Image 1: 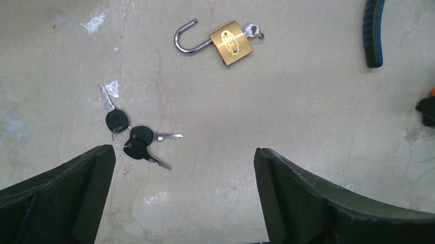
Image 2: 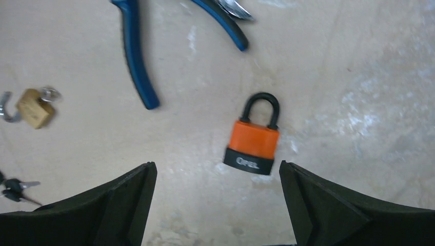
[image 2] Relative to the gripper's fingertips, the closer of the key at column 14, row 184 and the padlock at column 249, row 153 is the padlock.
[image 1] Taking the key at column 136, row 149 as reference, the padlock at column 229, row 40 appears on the right side in the photo.
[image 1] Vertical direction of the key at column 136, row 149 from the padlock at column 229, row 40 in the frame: down
